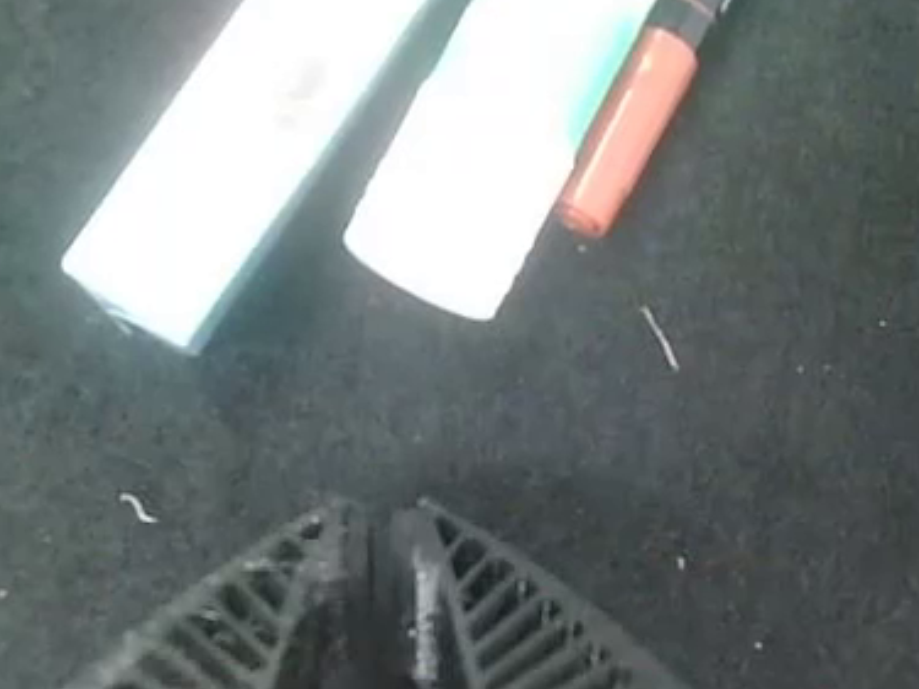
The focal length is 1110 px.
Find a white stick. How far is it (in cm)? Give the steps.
Pixel: (273, 101)
Endpoints: (207, 50), (336, 140)
Apparent size = √((336 - 207)² + (140 - 50)²) = 157 px
True size ≈ 1.7 cm
Depth = focal length × true size / apparent size = 1110 × 1.7 / 157 = 12.0 cm
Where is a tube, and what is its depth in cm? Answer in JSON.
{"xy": [518, 74], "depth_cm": 13.1}
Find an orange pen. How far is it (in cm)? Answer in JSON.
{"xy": [689, 25], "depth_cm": 14.4}
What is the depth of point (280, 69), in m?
0.126
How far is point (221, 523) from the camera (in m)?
0.137
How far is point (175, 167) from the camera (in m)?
0.124
